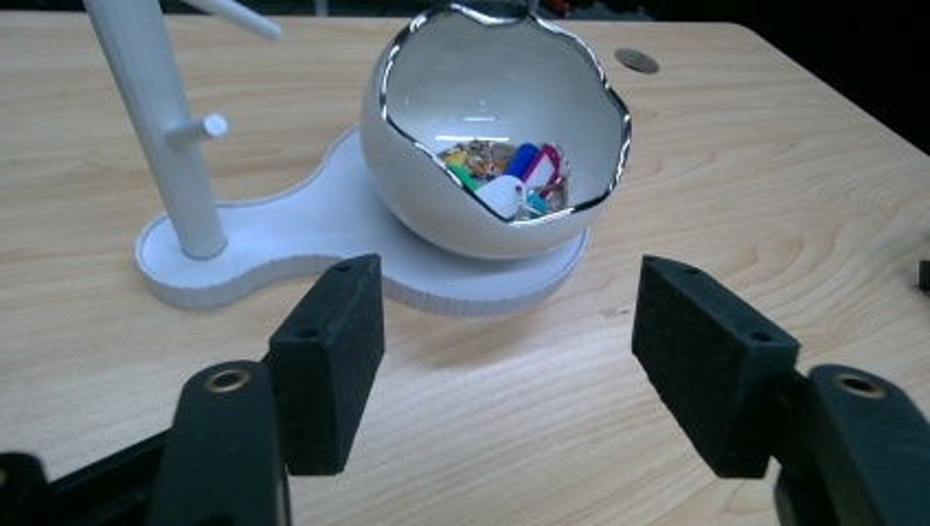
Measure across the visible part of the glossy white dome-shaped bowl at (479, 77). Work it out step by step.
True size ~ 13.0 cm
Opposite edges: (363, 119), (629, 150)
Size in pixels = sqrt((629 - 363)**2 + (150 - 119)**2) = 268 px
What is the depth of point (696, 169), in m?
0.389
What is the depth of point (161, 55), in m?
0.159
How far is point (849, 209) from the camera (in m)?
0.399
